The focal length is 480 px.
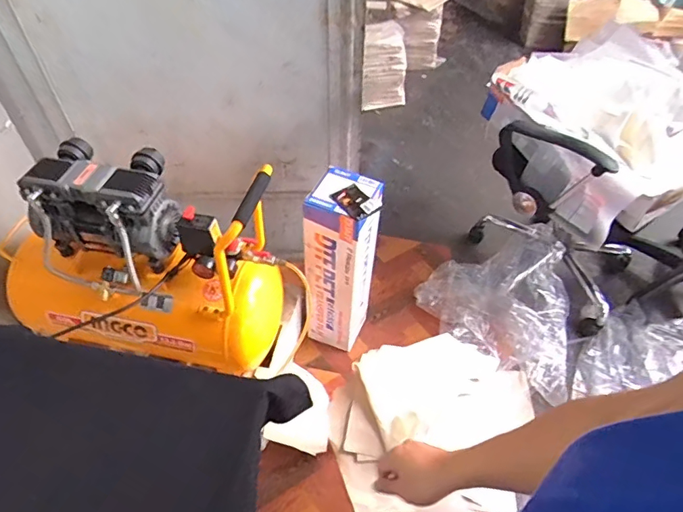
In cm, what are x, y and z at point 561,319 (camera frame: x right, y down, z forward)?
(78.7, 22.6, 170.5)

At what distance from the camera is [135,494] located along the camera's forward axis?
555 mm

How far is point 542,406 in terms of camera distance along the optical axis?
156.9cm

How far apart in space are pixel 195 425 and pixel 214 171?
99.7 cm

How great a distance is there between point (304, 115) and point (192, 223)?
475 mm

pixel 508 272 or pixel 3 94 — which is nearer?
pixel 3 94

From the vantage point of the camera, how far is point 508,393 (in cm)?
156.9

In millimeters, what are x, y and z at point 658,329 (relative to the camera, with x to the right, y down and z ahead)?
(1191, 278, 1789)

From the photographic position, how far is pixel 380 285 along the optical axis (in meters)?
1.858

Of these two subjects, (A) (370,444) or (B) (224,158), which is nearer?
(A) (370,444)

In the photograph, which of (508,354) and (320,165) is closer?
(320,165)

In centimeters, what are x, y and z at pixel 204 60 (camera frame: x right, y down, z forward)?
(-34.3, -49.0, 119.4)

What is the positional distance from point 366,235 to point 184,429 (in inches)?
31.96

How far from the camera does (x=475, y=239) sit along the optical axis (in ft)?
6.953

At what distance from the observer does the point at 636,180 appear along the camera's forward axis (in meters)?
1.278

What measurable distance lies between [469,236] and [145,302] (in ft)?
4.718

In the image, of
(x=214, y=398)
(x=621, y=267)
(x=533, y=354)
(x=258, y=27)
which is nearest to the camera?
(x=214, y=398)

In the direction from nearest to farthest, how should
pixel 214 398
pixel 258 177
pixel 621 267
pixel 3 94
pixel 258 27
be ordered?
pixel 214 398
pixel 258 177
pixel 258 27
pixel 3 94
pixel 621 267

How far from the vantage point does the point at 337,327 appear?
157.9 cm

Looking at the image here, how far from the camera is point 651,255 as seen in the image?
76.51 inches

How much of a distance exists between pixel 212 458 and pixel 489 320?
1360mm

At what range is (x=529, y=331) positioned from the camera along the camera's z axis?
1672mm

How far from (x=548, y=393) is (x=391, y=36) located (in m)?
2.027
